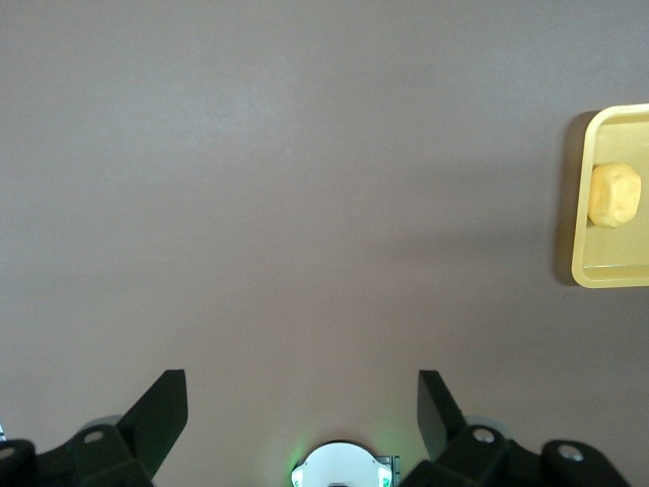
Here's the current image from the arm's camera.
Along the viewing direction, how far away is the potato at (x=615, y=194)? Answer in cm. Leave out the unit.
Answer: 53.4
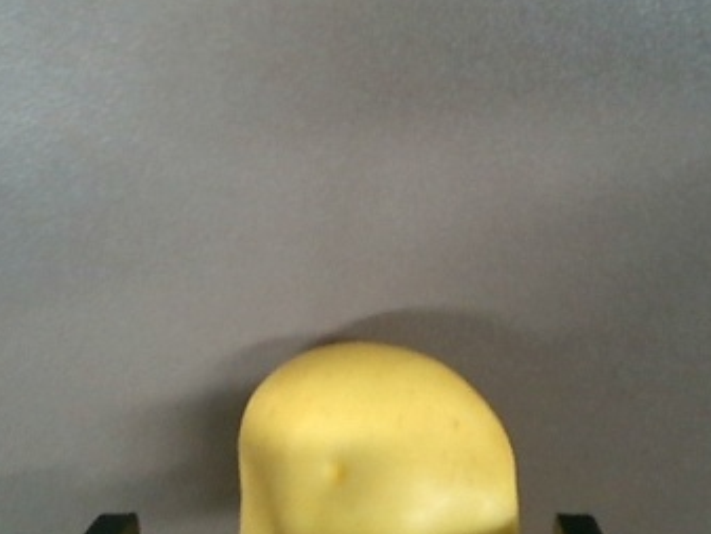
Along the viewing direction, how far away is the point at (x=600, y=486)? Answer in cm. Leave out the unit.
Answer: 17.8
